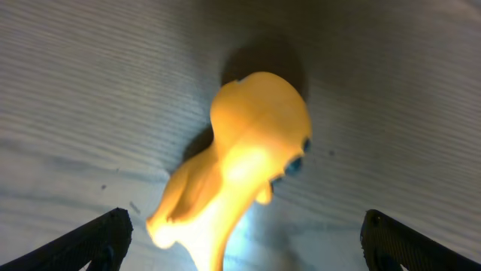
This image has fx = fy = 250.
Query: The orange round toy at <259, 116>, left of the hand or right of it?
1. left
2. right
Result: 2.
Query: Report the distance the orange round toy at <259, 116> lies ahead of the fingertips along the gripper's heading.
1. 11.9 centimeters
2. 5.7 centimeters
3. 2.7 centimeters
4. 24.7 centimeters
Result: 2.
